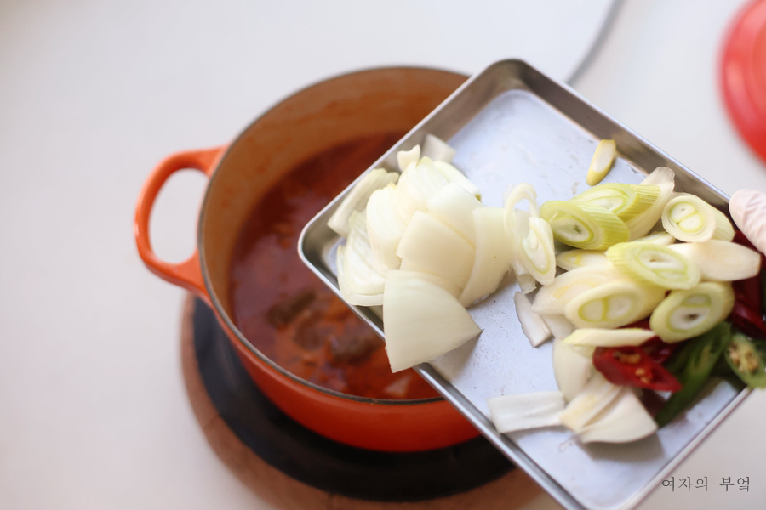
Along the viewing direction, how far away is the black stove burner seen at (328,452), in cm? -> That's 47 centimetres.
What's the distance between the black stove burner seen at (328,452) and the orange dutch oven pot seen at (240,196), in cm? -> Best guess: 18 centimetres.
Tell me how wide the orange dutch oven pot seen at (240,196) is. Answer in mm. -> Best guess: 216 millimetres.
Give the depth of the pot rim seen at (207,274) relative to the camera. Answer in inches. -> 17 inches, roughly.
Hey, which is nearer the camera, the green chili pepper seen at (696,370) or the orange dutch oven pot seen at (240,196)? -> The green chili pepper, I think.
